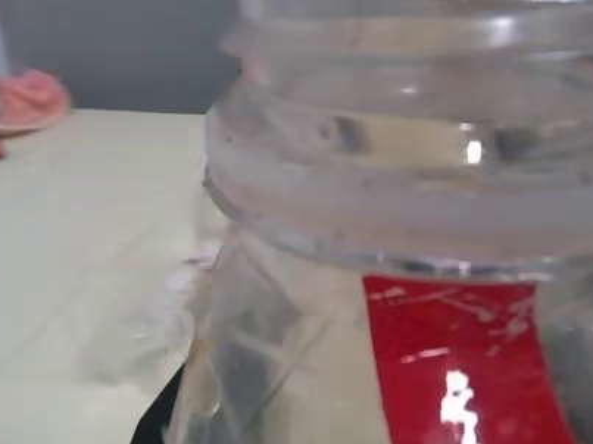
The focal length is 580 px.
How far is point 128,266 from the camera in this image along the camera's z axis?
1.251ft

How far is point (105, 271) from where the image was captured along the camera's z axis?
14.94 inches

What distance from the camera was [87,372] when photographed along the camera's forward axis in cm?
28.8

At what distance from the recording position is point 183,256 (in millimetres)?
387

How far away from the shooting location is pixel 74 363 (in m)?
0.295

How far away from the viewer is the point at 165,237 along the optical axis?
0.416m

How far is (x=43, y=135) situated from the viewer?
64.8 cm

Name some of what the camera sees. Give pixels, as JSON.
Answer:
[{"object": "bottle", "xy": [448, 380]}]
